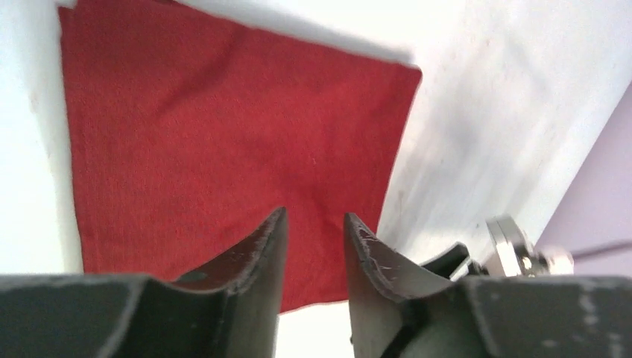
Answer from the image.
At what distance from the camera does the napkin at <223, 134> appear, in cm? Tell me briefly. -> From the viewpoint of this photo, the napkin at <223, 134> is 21 cm away.
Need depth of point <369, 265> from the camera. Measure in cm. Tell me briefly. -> In this image, the depth of point <369, 265> is roughly 8 cm.
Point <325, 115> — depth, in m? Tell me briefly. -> Measured from the camera, point <325, 115> is 0.24 m away.
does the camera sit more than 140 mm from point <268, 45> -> Yes
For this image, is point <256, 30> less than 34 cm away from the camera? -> Yes
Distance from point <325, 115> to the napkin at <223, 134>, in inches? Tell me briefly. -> Going straight from the napkin at <223, 134> to point <325, 115> covers 3 in.
